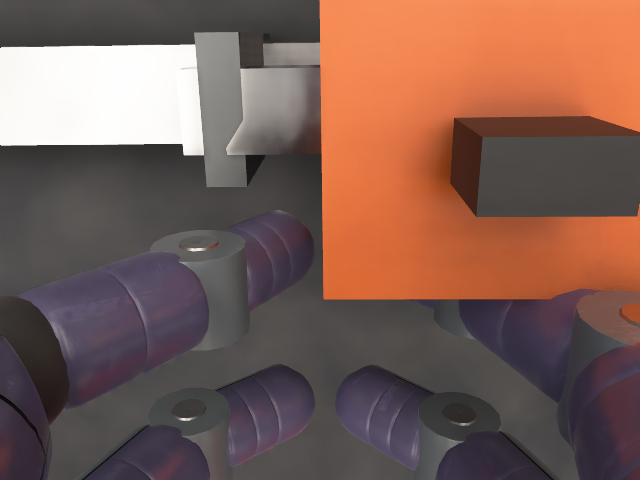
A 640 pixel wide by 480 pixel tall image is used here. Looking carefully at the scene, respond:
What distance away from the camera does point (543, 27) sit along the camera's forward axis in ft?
0.27

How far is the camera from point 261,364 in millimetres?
234

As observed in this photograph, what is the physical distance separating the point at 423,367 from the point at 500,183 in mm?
173

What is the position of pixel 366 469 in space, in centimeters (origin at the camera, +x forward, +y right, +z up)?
(25.0, 2.0, -10.0)

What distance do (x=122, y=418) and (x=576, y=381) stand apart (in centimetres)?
21.1

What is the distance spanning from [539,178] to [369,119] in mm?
27

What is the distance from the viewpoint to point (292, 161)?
0.21m

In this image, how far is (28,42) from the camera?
0.640 feet

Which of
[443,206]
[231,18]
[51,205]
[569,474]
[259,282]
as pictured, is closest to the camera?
[443,206]

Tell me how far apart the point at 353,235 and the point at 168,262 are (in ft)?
0.12

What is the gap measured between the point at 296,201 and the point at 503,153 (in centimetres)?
14.4

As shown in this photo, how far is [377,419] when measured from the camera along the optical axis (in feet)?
0.47

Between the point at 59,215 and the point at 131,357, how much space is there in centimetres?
13.8

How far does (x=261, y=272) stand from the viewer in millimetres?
122

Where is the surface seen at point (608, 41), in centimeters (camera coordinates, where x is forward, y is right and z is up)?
(8.2, 4.1, 2.8)

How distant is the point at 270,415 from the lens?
14.4 cm

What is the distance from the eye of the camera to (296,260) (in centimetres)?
13.3

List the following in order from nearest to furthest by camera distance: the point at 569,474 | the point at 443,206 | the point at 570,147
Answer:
1. the point at 570,147
2. the point at 443,206
3. the point at 569,474

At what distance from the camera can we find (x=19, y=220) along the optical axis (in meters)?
0.22

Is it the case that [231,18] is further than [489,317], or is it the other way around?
[231,18]

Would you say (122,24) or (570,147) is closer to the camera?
(570,147)

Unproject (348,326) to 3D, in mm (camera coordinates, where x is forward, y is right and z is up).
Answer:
(227, 11, -34)

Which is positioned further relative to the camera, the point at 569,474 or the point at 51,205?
the point at 569,474
